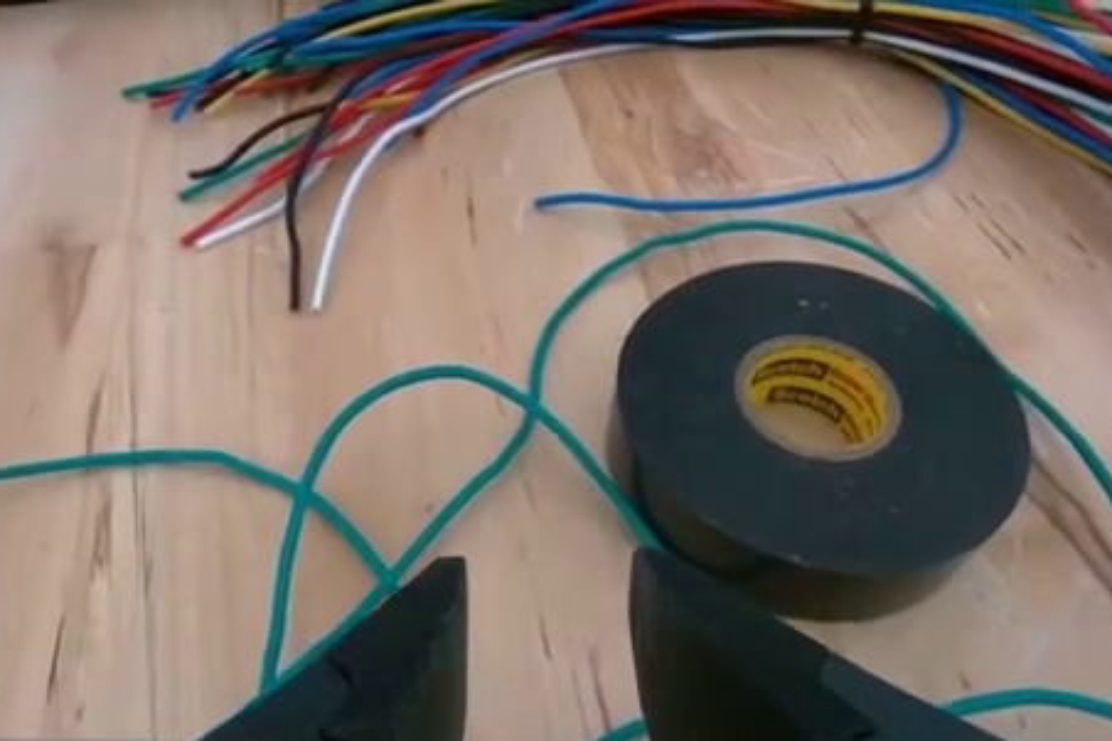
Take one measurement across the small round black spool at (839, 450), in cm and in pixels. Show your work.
Physical size ≈ 7.4 cm
Opposite edges: (630, 331), (987, 535)
Size in pixels = √((987 - 630)² + (535 - 331)²) = 411 px
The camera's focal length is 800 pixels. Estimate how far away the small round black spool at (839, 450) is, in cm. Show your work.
Distance = focal length × physical size / size in pixels = 800 × 7.4 / 411 = 14.4 cm
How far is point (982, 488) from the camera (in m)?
0.140
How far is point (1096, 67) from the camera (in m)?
0.213
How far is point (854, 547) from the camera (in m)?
0.134
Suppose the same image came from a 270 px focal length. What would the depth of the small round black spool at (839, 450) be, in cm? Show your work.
Distance = focal length × physical size / size in pixels = 270 × 7.4 / 411 = 4.9 cm
